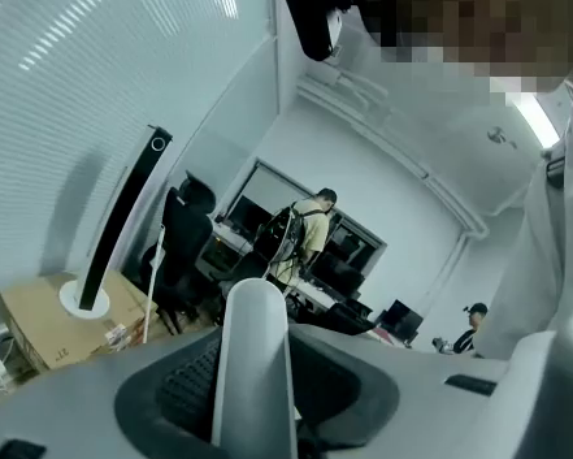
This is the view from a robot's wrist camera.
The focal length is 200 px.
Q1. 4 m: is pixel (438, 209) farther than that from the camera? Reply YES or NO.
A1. NO

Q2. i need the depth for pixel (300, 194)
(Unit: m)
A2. 2.68

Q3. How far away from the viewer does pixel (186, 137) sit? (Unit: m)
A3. 1.07

